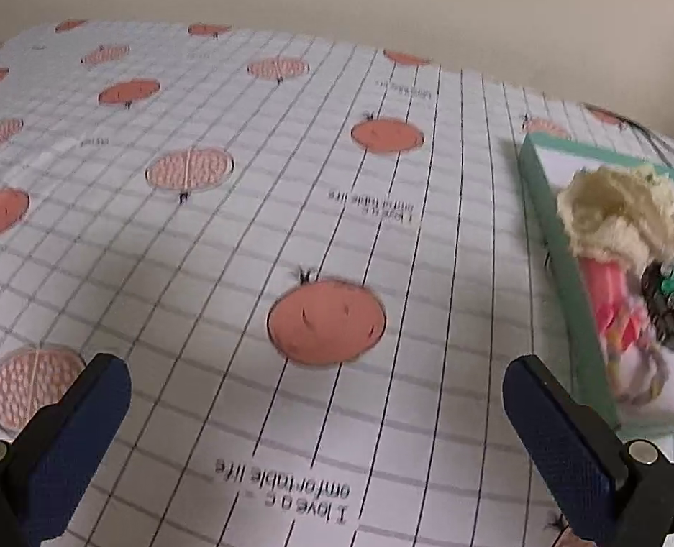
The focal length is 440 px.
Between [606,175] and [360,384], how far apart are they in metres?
0.228

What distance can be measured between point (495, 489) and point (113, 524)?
0.627 ft

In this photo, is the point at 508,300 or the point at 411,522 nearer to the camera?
the point at 411,522

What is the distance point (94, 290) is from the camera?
0.255 m

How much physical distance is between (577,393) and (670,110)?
1.828ft

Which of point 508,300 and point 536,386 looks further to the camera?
point 508,300

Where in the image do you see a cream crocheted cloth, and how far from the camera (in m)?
(618, 205), 0.263 m

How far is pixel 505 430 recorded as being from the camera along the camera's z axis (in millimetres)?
224

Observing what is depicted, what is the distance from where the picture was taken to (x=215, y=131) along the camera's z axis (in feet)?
1.255

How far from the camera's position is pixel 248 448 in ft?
0.679

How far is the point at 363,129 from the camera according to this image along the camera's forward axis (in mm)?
406

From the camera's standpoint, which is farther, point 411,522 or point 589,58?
point 589,58

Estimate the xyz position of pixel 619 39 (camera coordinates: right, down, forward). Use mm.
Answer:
(410, -318, 467)

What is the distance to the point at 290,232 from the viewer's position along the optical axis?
1.005ft

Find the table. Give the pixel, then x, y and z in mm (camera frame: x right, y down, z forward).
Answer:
(172, 241), at (-113, -21, 290)

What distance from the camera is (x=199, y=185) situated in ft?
1.085

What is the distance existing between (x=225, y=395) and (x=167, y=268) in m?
0.100

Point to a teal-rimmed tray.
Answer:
(532, 169)

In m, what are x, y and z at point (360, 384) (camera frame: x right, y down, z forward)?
(0.013, 0.061, 0.237)

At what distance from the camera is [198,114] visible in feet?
1.313
